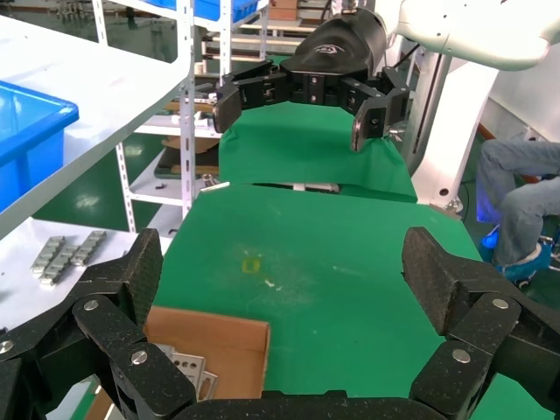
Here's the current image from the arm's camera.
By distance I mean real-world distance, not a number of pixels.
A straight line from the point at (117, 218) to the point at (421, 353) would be 186.5 centimeters long.
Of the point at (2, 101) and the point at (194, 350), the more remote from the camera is the point at (194, 350).
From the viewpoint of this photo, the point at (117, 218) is 206.1 centimeters away.
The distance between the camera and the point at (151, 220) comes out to 202.2 centimeters.
